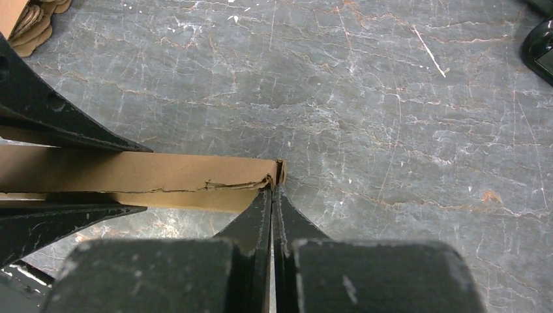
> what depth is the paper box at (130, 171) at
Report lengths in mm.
From the lens, the paper box at (130, 171) is about 148 mm away.
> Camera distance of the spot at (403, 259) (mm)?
In camera coordinates, the spot at (403, 259) has a depth of 32 mm.
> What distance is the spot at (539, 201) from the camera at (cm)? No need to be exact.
In camera coordinates, the spot at (539, 201) has a depth of 28 cm.
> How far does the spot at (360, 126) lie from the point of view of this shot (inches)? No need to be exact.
The spot at (360, 126) lies at roughly 12 in from the camera.
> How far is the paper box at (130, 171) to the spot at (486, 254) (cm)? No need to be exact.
The 3D distance between the paper box at (130, 171) and the spot at (486, 254) comes to 32 cm.
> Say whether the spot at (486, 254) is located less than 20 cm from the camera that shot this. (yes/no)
No
